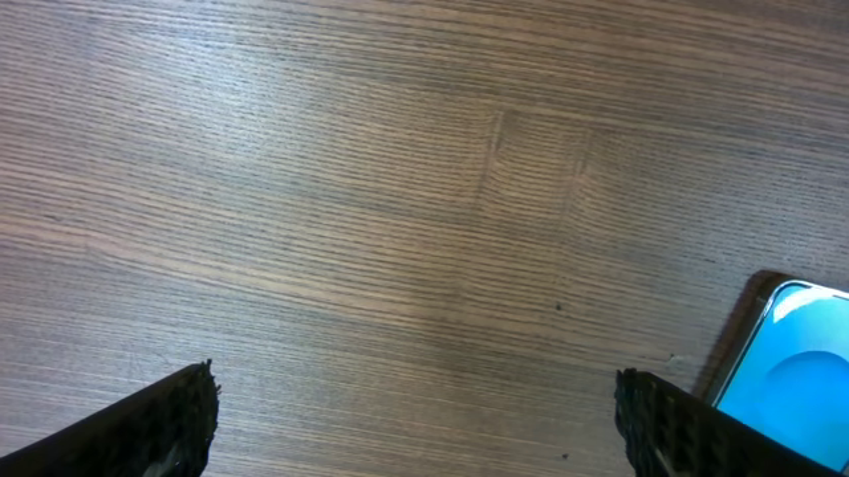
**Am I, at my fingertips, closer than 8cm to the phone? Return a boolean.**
False

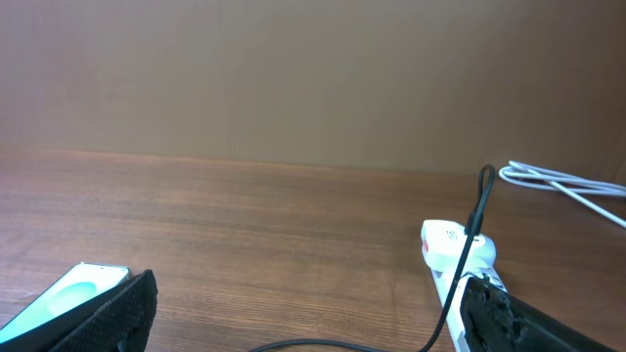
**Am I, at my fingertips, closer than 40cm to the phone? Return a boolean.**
True

